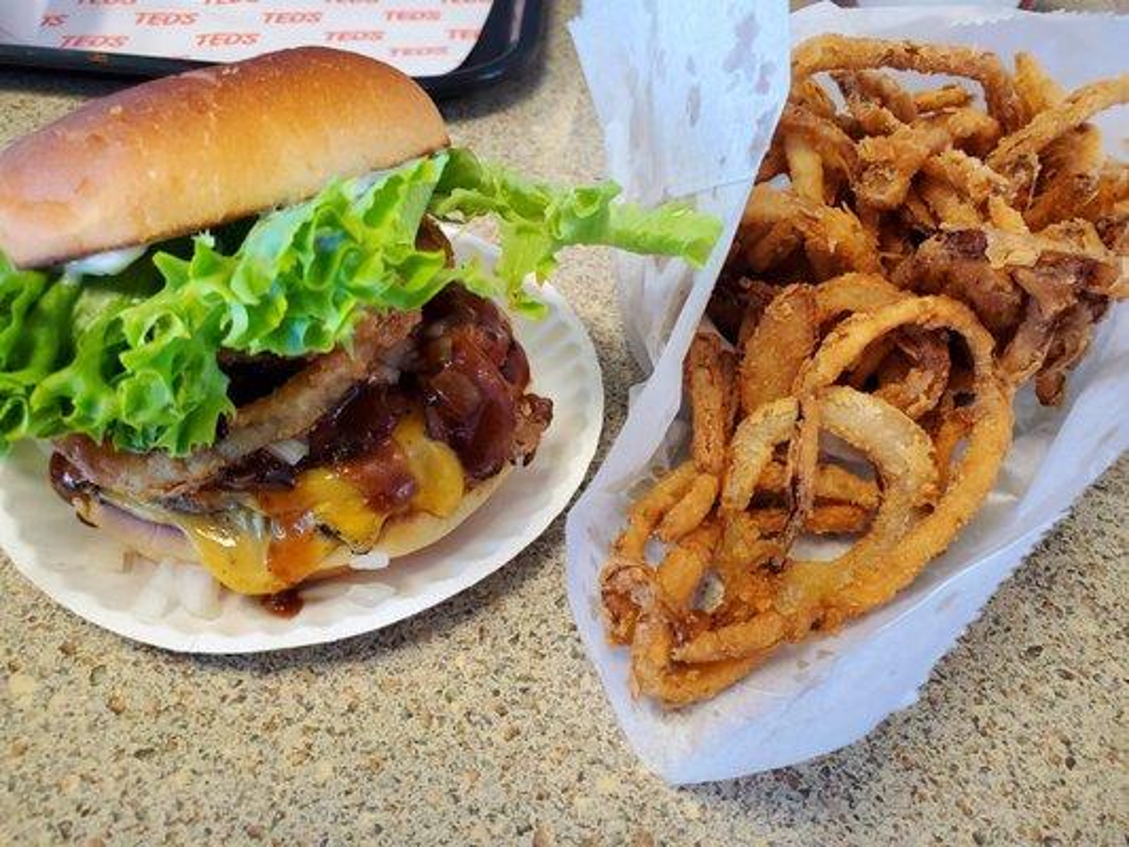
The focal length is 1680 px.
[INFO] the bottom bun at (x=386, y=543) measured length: 4.1 inches
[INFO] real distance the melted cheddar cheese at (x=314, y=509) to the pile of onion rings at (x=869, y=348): 5.7 inches
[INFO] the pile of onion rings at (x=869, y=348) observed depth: 16.9 inches
